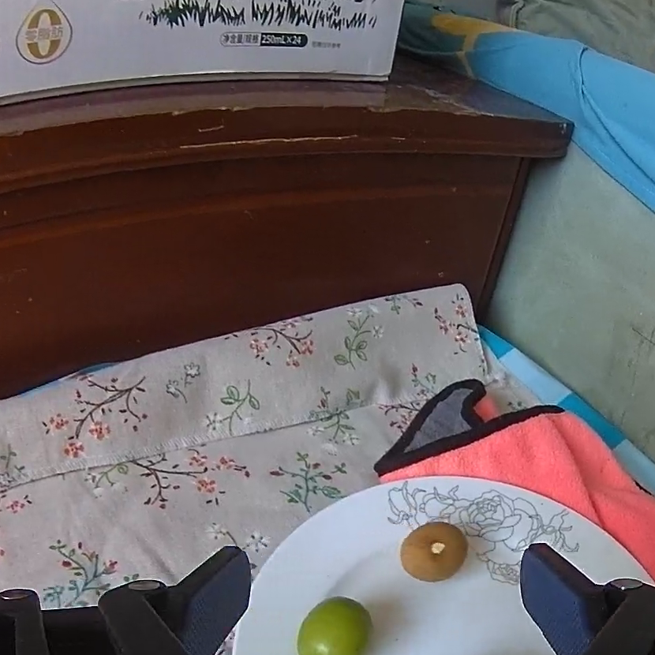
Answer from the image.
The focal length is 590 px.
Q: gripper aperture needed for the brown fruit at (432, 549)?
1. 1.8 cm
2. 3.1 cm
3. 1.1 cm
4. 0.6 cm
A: 2
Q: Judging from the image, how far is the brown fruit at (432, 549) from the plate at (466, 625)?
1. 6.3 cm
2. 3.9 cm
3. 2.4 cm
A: 2
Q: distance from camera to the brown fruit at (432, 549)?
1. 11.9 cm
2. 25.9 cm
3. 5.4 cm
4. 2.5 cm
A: 2
